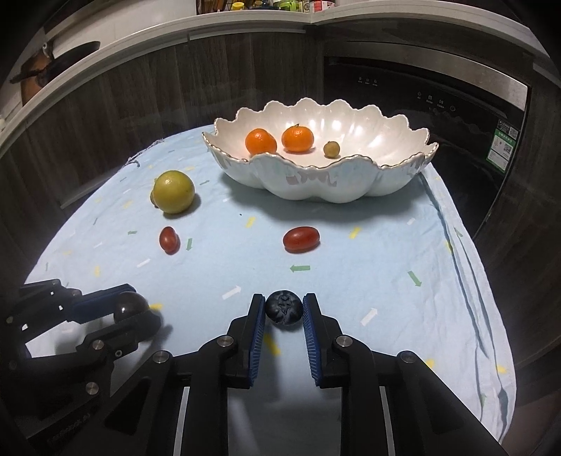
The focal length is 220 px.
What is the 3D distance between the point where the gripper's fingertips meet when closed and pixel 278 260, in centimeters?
4.4

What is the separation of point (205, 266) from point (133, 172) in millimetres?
303

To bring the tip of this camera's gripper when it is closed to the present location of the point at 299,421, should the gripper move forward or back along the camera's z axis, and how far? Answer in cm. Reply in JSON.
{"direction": "back", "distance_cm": 4.4}

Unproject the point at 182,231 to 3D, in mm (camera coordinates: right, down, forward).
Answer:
(-98, -11, 198)

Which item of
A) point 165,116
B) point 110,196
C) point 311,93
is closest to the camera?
point 110,196

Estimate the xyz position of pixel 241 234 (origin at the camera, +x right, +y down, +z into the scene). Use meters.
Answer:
(-0.036, -0.007, 0.190)

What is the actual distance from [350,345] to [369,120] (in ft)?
1.12

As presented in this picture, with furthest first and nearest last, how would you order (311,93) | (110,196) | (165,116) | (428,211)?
(311,93) > (165,116) > (110,196) > (428,211)

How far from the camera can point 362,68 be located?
0.39 metres

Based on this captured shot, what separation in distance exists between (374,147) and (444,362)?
0.29 metres

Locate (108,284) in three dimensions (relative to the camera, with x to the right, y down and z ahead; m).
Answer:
(-0.163, 0.039, 0.153)

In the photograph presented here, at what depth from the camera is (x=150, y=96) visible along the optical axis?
0.41m

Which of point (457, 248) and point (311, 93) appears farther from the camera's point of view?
point (311, 93)

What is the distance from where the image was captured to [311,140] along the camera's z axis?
27.5cm

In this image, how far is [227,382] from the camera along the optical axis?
64 millimetres

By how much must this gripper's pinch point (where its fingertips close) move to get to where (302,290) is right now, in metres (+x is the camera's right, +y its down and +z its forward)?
(0.013, -0.003, 0.017)

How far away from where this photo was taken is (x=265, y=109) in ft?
1.03

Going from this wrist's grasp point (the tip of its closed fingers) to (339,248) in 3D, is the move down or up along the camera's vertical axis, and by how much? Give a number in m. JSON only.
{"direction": "up", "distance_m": 0.031}

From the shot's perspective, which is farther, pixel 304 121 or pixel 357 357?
pixel 304 121

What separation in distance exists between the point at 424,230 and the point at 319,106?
11.16 inches

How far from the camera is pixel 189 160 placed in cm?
32.0

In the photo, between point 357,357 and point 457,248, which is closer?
point 357,357

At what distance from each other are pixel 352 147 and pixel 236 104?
17.12 inches

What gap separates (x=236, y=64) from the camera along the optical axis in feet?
1.47

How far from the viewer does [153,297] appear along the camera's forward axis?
0.475ft

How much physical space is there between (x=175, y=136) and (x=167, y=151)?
0.11 m

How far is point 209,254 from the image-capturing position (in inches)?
6.88
